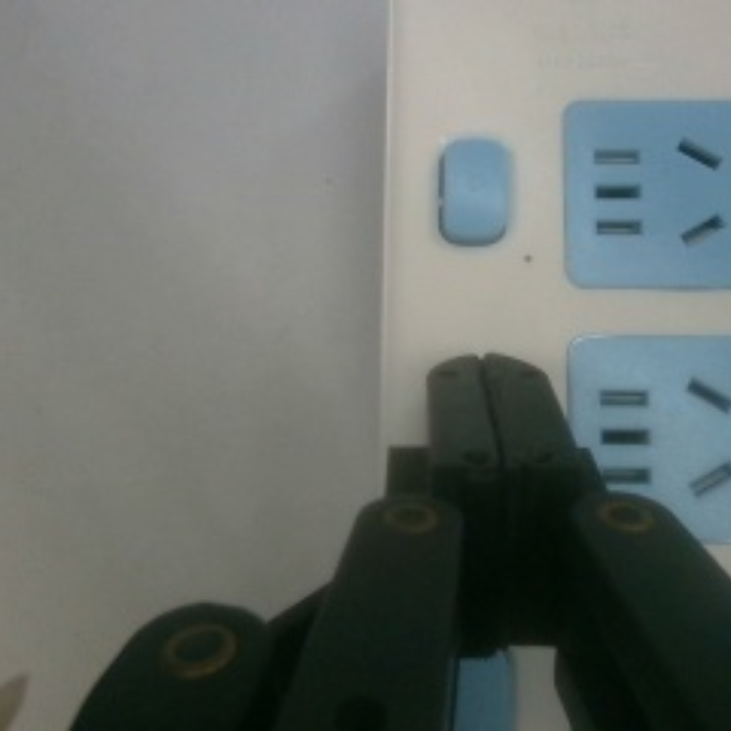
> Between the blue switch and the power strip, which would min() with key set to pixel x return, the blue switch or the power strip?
the blue switch
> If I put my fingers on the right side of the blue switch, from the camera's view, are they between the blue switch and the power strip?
yes
